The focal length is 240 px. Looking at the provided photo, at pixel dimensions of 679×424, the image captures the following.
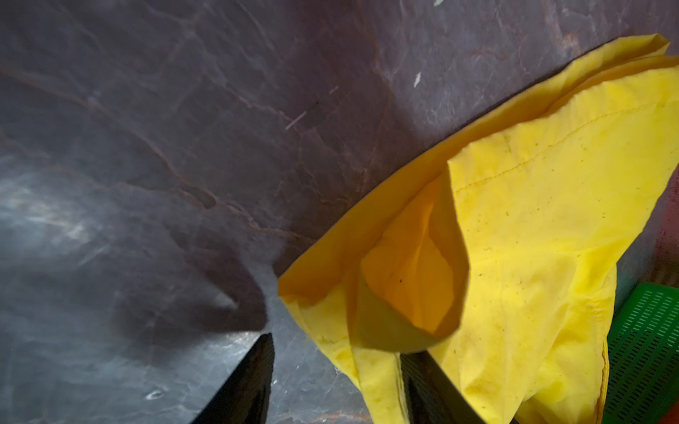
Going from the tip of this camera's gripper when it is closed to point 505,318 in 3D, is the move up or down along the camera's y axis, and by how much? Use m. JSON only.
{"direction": "down", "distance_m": 0.028}

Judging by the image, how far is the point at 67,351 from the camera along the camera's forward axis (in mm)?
72

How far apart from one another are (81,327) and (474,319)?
0.663 ft

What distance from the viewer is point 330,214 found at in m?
0.10

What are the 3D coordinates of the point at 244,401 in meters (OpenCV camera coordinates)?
(-0.026, 0.050, 0.066)

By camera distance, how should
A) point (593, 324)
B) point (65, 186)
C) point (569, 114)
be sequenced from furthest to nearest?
1. point (593, 324)
2. point (569, 114)
3. point (65, 186)

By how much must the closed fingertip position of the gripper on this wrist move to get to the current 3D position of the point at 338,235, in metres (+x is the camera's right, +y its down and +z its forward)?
(0.001, -0.041, 0.011)

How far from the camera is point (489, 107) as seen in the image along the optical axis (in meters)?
0.13

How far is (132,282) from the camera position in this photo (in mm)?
75

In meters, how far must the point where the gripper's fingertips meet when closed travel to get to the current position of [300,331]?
0.03

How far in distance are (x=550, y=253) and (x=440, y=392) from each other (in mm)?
193

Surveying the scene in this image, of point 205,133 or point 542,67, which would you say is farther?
point 542,67

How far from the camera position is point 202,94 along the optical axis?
0.230 ft

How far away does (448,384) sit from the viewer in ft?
0.22

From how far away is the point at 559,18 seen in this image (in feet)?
0.44

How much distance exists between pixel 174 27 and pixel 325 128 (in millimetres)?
50

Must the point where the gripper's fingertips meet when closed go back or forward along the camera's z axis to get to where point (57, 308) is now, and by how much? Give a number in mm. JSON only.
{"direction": "back", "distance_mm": 26}

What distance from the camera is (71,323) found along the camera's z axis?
7.1 cm

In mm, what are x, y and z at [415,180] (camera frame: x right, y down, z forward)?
(38, -13, 116)

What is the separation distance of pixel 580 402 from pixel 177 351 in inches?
16.91

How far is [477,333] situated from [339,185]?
0.513 ft

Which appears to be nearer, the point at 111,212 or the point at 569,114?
the point at 111,212

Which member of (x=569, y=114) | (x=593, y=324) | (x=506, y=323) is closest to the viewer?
(x=569, y=114)

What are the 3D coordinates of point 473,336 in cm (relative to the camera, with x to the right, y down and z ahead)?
(9.9, 8.5, 17.2)

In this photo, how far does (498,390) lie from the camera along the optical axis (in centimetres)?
19.9

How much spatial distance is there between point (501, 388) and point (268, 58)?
275 mm
